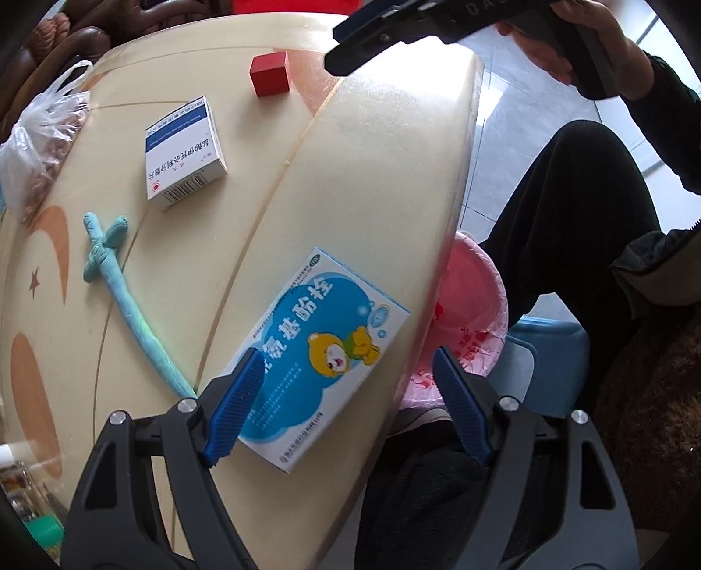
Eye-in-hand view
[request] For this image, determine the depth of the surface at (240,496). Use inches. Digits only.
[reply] 5.1
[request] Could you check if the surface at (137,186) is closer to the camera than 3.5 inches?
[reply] no
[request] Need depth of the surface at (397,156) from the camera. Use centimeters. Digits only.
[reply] 17.7
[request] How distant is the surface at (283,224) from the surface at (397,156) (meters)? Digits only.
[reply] 0.094
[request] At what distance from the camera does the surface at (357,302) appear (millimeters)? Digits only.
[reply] 134
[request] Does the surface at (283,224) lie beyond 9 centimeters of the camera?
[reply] yes
